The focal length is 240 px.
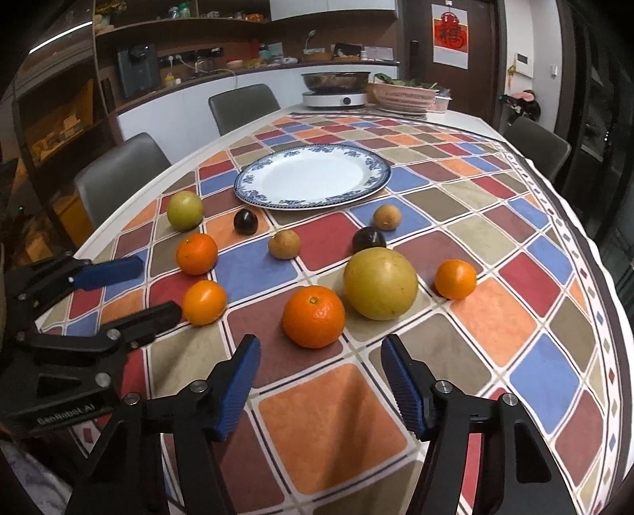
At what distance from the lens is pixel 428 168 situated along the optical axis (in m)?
0.34

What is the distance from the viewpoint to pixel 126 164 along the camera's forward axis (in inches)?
23.79

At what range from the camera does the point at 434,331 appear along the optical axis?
0.516ft

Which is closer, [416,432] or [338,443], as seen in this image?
[416,432]

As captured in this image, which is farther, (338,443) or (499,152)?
(499,152)

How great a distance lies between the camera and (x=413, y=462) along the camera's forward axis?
0.10 meters

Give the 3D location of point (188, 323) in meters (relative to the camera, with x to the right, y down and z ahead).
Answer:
(-0.108, 0.041, 0.175)

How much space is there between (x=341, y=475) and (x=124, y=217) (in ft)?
1.58

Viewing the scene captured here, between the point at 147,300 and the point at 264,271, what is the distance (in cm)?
12.5

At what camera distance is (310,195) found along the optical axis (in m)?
0.29

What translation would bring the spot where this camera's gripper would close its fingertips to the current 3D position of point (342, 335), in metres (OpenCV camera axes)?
(0.014, 0.006, 0.034)

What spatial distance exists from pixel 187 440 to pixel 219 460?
0.09m

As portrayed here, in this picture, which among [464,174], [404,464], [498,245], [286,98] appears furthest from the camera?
[286,98]

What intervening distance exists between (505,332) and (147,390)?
278 mm

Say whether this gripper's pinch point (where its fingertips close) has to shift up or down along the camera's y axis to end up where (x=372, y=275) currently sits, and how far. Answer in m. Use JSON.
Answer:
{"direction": "up", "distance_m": 0.035}

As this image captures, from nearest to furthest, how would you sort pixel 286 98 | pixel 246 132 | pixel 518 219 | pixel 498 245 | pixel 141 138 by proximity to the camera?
pixel 498 245, pixel 518 219, pixel 246 132, pixel 141 138, pixel 286 98

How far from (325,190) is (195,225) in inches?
6.56

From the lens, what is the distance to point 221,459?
10.6 cm

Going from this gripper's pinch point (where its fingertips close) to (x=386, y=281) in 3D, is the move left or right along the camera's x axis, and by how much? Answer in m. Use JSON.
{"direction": "right", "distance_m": 0.038}

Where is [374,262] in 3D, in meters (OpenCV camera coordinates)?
(0.033, -0.006, 0.146)

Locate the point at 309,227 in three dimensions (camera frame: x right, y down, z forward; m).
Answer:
(-0.012, -0.046, 0.247)

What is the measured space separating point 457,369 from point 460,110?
2.51 metres

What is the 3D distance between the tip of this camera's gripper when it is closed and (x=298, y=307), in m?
0.03

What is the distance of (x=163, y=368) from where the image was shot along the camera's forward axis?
0.15 m

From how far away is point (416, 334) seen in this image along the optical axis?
0.516ft

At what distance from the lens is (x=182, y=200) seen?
24.4 cm

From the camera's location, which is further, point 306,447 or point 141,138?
point 141,138
